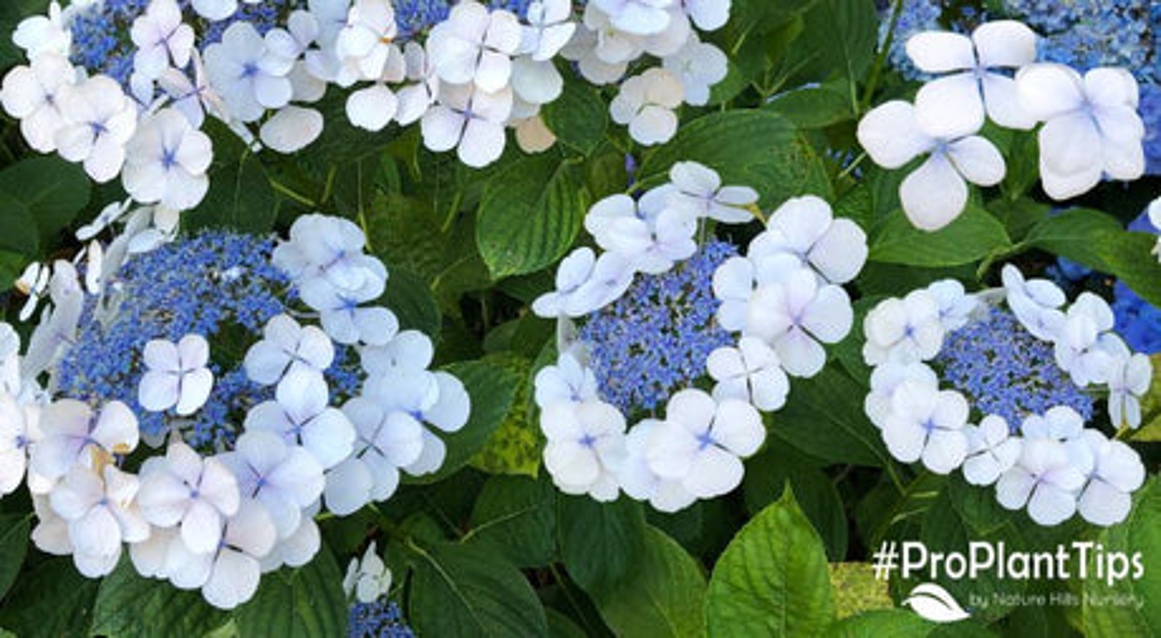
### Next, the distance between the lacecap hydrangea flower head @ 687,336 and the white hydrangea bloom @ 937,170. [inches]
Close to 4.3 inches.

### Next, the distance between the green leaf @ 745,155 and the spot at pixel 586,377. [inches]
Close to 6.9 inches.

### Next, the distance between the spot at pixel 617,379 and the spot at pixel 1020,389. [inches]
Close to 6.0 inches.

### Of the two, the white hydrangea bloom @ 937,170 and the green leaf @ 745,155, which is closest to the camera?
It looks like the white hydrangea bloom is nearer.

